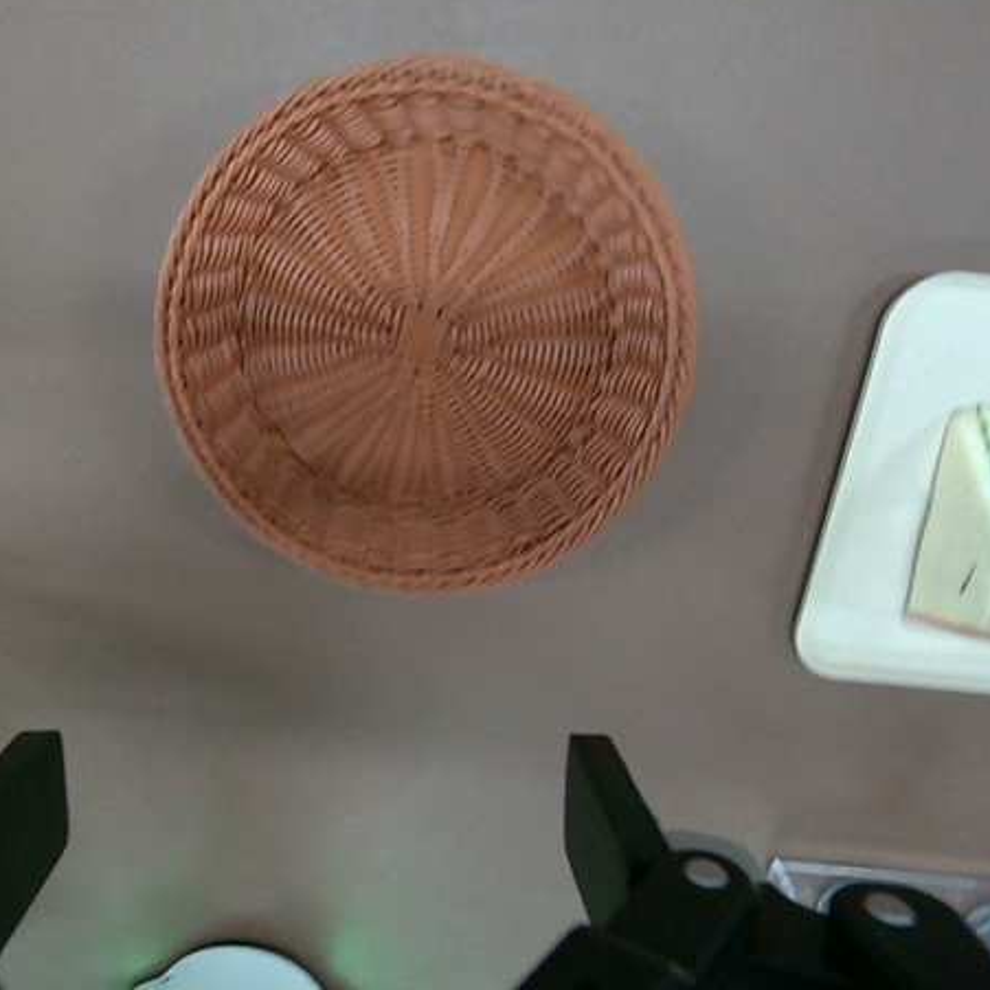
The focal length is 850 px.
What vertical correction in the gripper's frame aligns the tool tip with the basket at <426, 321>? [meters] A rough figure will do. 0.08 meters up
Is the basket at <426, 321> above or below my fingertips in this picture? above
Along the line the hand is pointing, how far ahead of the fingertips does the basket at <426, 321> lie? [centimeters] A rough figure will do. ~35 centimeters
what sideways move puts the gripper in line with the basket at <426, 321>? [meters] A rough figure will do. 0.04 meters right
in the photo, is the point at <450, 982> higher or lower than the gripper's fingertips lower
